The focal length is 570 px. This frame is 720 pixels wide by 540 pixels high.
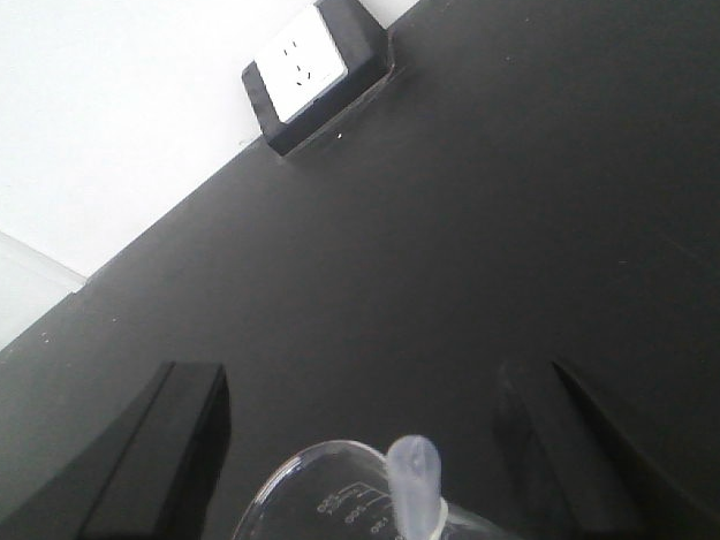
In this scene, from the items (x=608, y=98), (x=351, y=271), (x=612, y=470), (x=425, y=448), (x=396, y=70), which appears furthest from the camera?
(x=396, y=70)

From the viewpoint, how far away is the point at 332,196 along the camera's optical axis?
0.467 m

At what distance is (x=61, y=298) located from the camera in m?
0.883

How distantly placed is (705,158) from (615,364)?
10.1 cm

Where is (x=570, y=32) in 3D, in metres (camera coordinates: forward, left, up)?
(0.362, -0.135, 0.153)

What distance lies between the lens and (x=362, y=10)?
1.701ft

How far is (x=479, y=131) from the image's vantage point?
0.372 m

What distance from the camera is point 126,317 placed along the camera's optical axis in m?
0.653

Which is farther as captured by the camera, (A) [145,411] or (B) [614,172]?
(B) [614,172]

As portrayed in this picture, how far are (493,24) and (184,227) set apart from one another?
425 millimetres

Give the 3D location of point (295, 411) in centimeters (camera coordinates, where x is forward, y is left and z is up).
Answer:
(35.0, 3.9, -8.6)

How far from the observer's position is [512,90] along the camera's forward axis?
14.63 inches

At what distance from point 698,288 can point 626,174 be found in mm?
74

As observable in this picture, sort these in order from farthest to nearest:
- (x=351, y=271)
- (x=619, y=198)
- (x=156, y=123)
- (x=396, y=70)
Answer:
(x=156, y=123), (x=396, y=70), (x=351, y=271), (x=619, y=198)

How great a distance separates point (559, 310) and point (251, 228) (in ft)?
1.159

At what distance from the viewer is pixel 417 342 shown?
0.308 meters

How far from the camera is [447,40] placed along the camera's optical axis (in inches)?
18.57

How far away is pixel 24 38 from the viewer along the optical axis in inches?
22.52

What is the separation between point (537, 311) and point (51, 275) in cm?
78.6

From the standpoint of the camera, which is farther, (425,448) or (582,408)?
(425,448)

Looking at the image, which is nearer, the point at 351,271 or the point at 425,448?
the point at 425,448

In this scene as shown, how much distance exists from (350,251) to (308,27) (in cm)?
27.0

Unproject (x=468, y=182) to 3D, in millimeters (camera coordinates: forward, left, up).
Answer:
(352, -68, 55)
